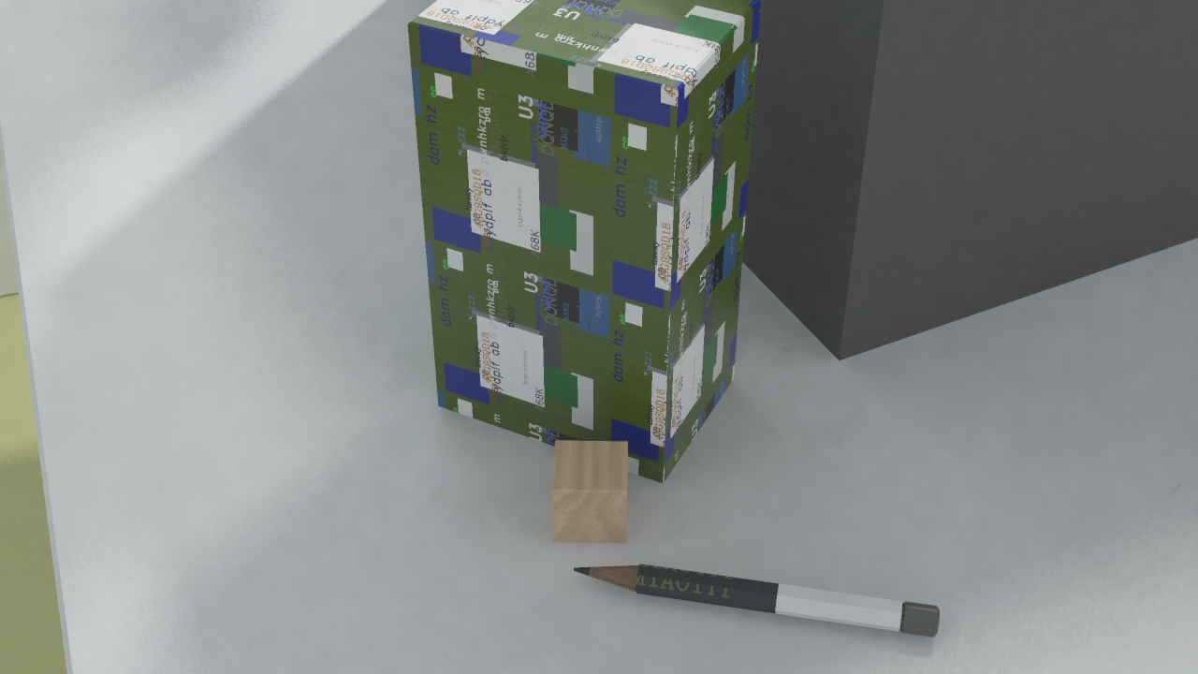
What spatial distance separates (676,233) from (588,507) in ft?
0.323

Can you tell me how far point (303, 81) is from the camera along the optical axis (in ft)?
2.569

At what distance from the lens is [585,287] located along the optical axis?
525 millimetres

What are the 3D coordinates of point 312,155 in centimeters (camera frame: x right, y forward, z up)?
(-13.1, 73.1, 8.3)

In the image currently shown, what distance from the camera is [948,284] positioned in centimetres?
62.1

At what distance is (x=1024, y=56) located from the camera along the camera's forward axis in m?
0.567

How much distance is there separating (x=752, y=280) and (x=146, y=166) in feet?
0.923

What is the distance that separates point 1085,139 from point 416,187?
0.286m

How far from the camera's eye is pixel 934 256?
607 millimetres

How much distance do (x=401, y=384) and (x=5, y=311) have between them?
1.571 m

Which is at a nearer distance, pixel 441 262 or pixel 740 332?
pixel 441 262

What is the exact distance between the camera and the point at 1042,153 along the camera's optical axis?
23.71 inches

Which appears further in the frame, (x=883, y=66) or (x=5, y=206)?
(x=5, y=206)

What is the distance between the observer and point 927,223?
1.950 feet

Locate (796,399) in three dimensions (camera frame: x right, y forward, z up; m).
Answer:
(0.074, 0.599, -0.023)

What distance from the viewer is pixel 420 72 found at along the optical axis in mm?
504

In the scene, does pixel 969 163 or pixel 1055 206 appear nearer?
pixel 969 163
